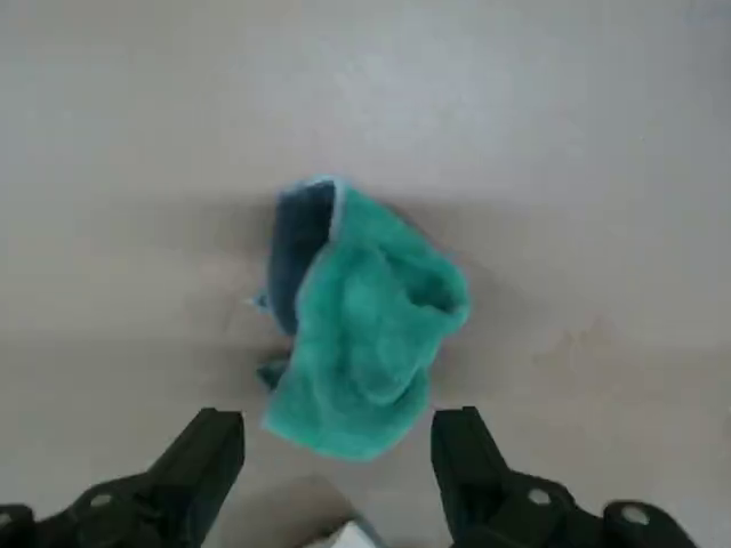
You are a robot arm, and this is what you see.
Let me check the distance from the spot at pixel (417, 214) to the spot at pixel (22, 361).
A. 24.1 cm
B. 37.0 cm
A
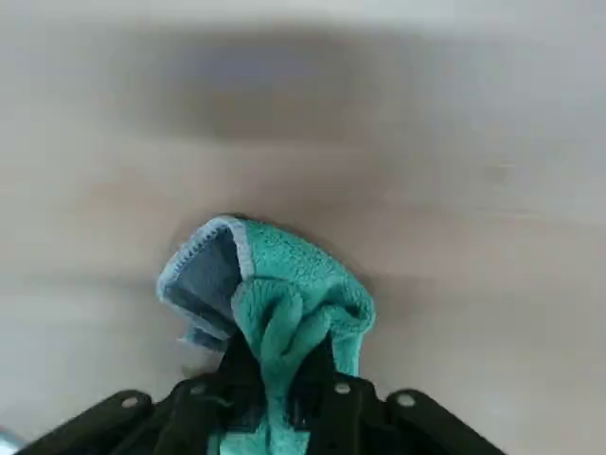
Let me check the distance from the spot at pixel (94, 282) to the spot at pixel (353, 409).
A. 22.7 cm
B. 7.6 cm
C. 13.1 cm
C
